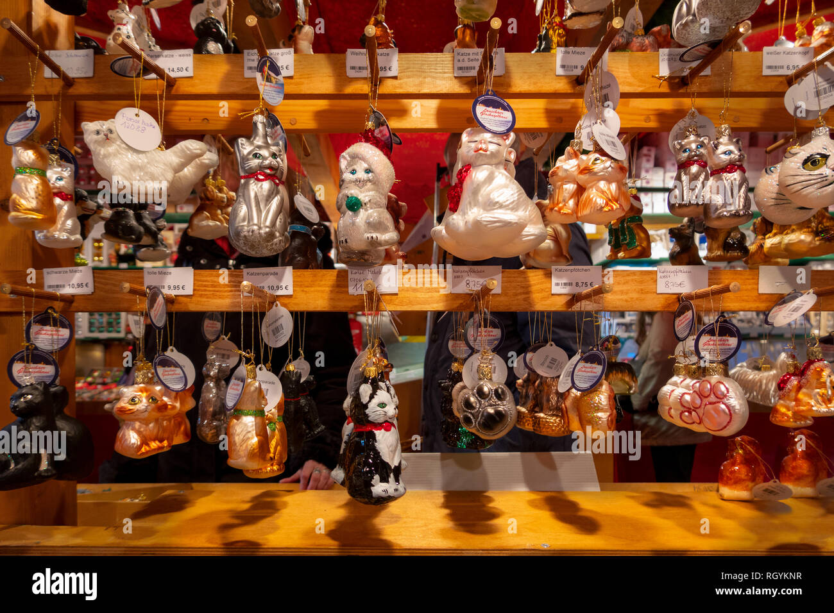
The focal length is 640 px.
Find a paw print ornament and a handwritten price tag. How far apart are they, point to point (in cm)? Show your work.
Paw print ornament: at (484, 405), depth ≈ 45.8 cm
Handwritten price tag: at (681, 279), depth ≈ 49.9 cm
Offset across the image ≈ 18.4 cm
Depth offset = 49.9 - 45.8 = 4.1 cm
Total distance = √(offset across the image² + depth offset²) = √(18.4² + 4.1²) = 18.9 cm
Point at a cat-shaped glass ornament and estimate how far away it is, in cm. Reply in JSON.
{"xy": [260, 195], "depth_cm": 46.0}
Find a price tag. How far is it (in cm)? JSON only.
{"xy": [574, 279], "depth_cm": 49.9}
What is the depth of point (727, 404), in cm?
45.8
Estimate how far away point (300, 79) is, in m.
0.504
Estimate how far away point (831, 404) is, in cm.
47.3
